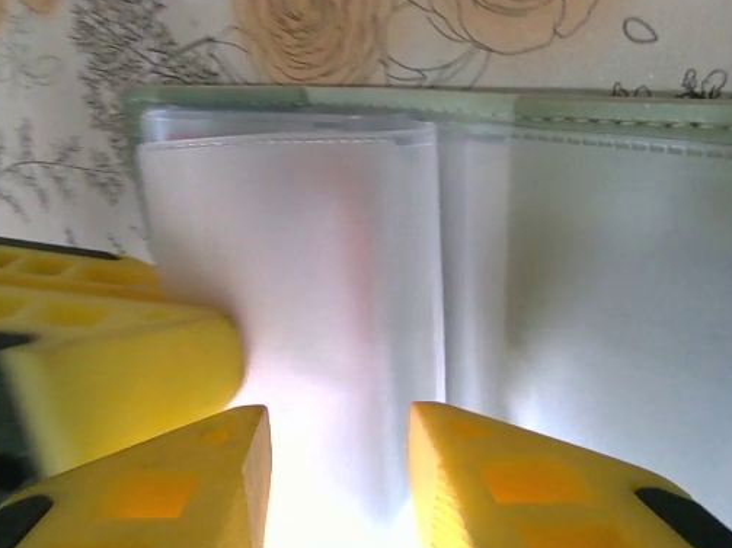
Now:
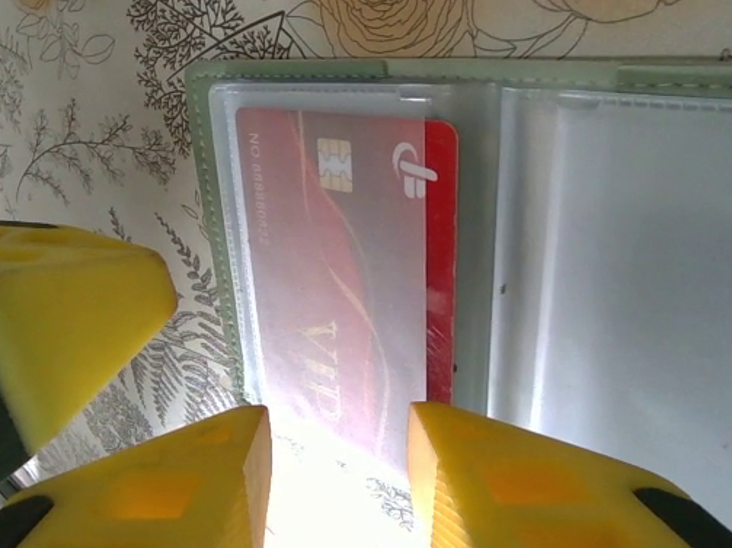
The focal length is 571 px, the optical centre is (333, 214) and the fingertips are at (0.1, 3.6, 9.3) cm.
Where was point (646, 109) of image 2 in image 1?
[549, 143]
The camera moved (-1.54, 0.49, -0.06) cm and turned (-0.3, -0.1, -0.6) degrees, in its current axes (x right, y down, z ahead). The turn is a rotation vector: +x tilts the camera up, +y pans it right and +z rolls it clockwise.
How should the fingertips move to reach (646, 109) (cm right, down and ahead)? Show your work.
In image 1: (549, 143)
Lens distortion: small
Corrected for the turn = (549, 143) rotated by (0.3, 0.1, 0.6) degrees = (551, 142)
Parallax in x = 551 - 646 = -95 px
Pixels from centre = 551 - 333 = 218 px
Depth = (focal length * move right - pixels from centre * move ahead) / parallax = (571 * (-1.54) - 218 * (-0.06)) / (-95) = (-879.34 - (-13.08)) / (-95) = -866.26 / (-95) = 9.1 cm
Right of the camera = (x - centre x) * depth / focal length = (646 - 333) * 9.1 / 571 = 5.0 cm
Down from the camera = (y - centre y) * depth / focal length = (109 - 214) * 9.1 / 571 = -1.7 cm
Offset = (right, down, depth) - fingertips = (5.0, -1.7, 9.1) - (0.1, 3.6, 9.3) = (4.9, -5.3, -0.2) cm
If I closed now, would that point be between the fingertips? no
